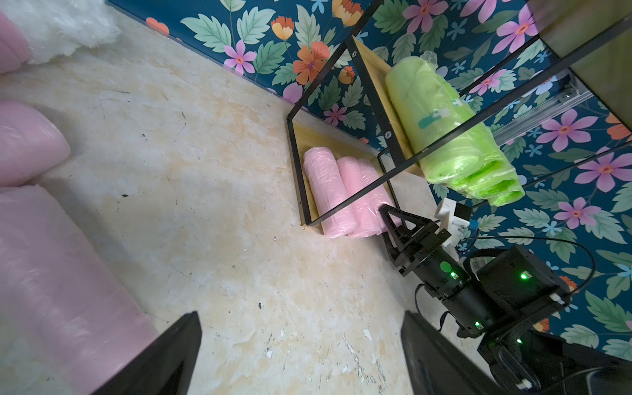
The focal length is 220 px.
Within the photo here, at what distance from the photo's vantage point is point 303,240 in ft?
1.09

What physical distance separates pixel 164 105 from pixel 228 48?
0.605 ft

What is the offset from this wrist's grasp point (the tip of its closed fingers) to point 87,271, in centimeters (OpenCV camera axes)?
(-15.2, -0.3, 5.9)

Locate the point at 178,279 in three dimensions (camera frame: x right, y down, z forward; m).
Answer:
(-0.125, 0.074, 0.219)

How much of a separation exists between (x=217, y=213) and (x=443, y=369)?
0.833 feet

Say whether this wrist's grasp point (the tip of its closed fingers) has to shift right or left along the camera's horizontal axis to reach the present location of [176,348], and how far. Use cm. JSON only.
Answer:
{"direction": "left", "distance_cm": 4.5}

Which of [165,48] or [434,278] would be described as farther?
[165,48]

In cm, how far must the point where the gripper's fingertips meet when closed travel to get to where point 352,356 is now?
25.7

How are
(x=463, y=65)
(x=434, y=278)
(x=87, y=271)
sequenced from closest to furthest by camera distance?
(x=87, y=271), (x=434, y=278), (x=463, y=65)

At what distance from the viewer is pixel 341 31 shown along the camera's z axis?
0.40 metres

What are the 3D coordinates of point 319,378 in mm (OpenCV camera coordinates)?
(17, 196, 258)

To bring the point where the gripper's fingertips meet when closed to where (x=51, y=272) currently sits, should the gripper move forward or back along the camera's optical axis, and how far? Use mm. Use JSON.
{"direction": "forward", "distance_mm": 46}

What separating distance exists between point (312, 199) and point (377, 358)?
0.779ft

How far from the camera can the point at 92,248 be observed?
17.0 cm

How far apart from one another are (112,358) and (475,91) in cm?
76.8

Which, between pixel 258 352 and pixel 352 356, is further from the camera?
pixel 352 356

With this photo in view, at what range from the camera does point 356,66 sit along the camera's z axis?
290mm

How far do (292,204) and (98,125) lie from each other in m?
0.24

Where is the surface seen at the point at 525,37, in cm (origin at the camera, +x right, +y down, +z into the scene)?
(44.9, -30.9, 45.0)

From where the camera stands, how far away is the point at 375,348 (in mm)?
324

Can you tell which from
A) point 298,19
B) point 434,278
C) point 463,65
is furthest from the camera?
point 463,65

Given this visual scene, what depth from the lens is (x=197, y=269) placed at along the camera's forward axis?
0.23m

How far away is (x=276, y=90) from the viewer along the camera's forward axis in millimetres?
479

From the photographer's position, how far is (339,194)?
33.6 centimetres

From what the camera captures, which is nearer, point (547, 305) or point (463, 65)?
point (547, 305)

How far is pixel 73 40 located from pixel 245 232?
239mm

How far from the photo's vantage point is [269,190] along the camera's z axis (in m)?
0.34
